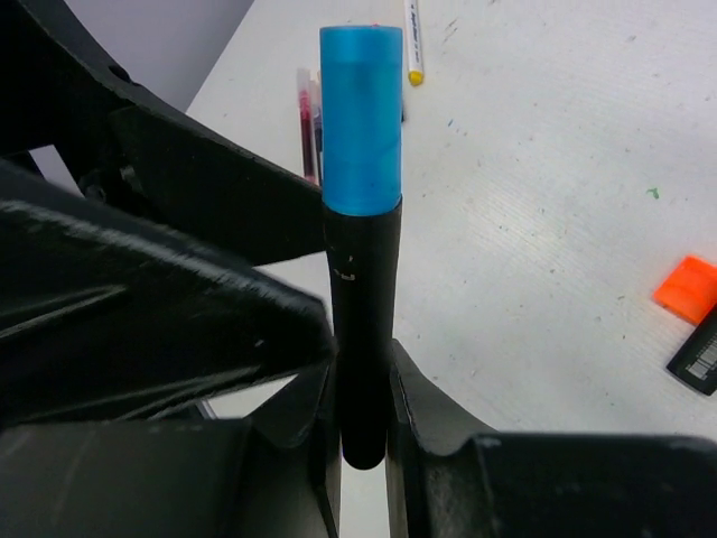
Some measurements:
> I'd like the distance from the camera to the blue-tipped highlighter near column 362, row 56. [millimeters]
70mm
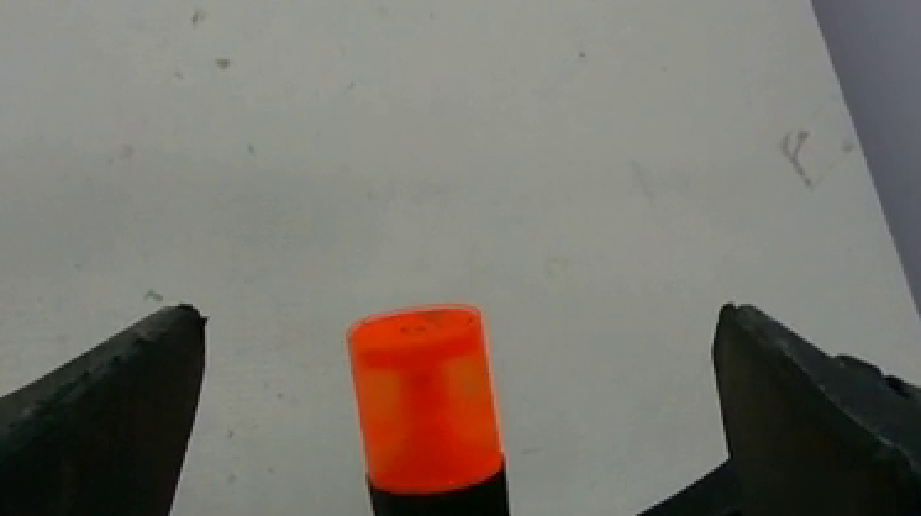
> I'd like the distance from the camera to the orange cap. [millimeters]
177mm
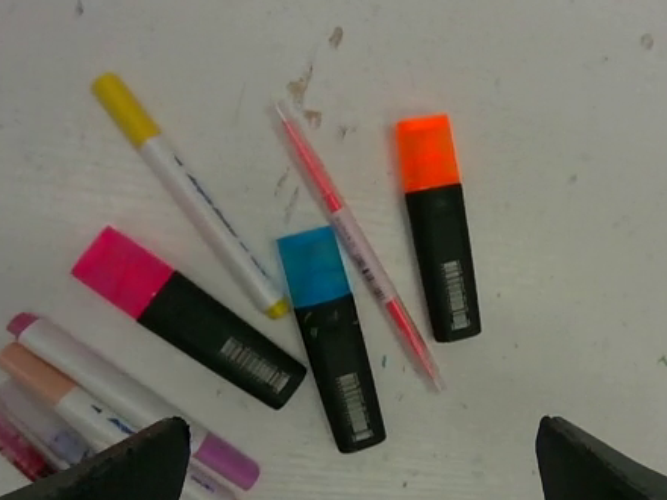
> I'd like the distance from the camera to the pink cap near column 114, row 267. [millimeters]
239mm
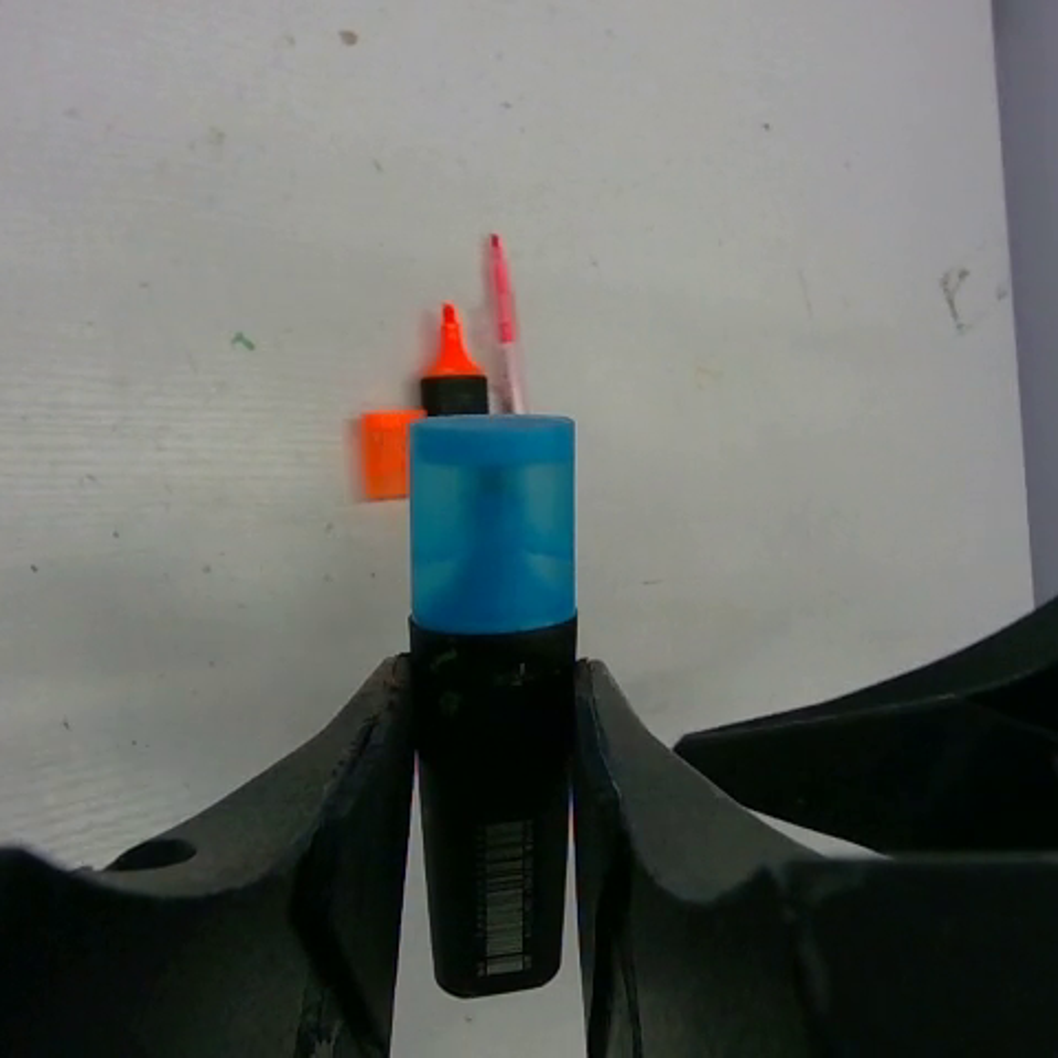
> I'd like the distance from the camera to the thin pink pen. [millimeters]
348mm
